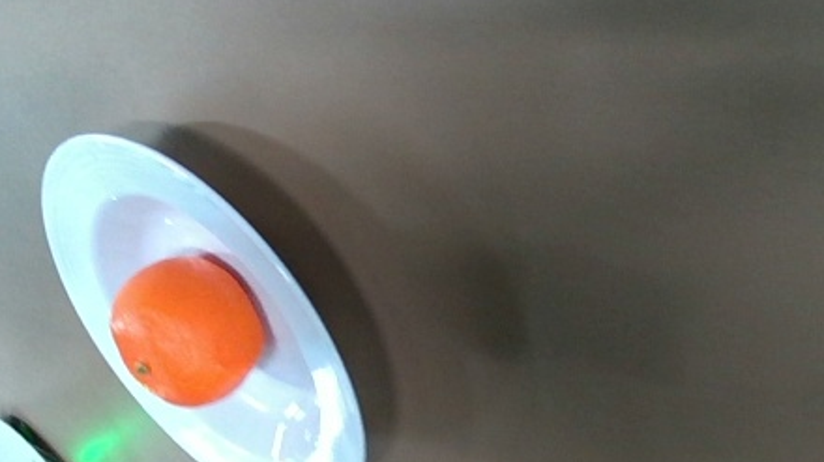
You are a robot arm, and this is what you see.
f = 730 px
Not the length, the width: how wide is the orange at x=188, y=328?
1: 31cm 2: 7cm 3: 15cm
2: 7cm
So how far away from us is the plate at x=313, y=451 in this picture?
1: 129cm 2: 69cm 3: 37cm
3: 37cm
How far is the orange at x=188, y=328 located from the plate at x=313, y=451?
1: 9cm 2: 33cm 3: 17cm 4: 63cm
1: 9cm
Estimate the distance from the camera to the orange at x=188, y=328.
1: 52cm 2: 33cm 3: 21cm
2: 33cm
